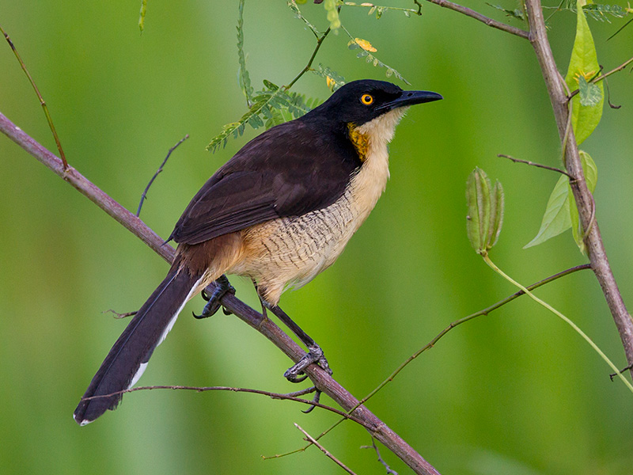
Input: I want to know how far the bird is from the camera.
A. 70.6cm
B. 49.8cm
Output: B
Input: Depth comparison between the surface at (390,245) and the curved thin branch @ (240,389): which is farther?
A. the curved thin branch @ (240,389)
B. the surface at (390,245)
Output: B
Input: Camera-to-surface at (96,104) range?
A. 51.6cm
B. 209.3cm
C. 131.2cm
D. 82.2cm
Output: A
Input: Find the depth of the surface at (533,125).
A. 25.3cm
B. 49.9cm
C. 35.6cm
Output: B
